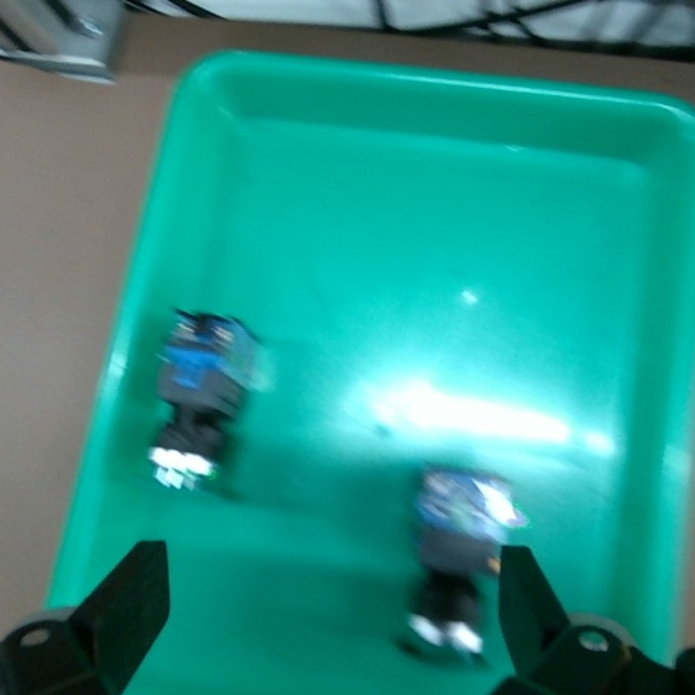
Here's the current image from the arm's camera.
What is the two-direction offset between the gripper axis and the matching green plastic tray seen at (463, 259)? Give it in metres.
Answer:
0.053 m to the right, 0.091 m up.
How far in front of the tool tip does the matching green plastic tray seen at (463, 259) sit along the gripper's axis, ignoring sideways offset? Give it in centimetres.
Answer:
11.6 cm.
